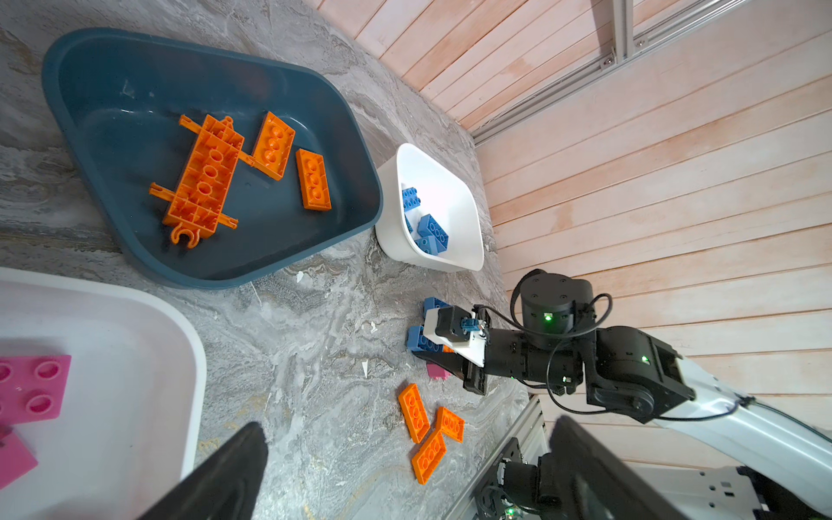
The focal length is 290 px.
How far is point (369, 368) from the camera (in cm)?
36.6
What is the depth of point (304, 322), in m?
0.31
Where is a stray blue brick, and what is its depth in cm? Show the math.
Pixel: (429, 228)
Opposite edges: (420, 219), (446, 249)
Size in the image = √((446 − 420)² + (249 − 219)²) = 40 px
Physical size ≈ 7.0 cm
Distance from the camera = focal length × physical size / size in the image = 290 × 7.0 / 40 = 50.8 cm
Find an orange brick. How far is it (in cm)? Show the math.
Pixel: (414, 412)
Opposite edges: (405, 389), (423, 438)
Size in the image = √((423 − 405)² + (438 − 389)²) = 52 px
Physical size ≈ 7.1 cm
Distance from the camera = focal length × physical size / size in the image = 290 × 7.1 / 52 = 39.6 cm
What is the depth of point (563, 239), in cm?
77.4
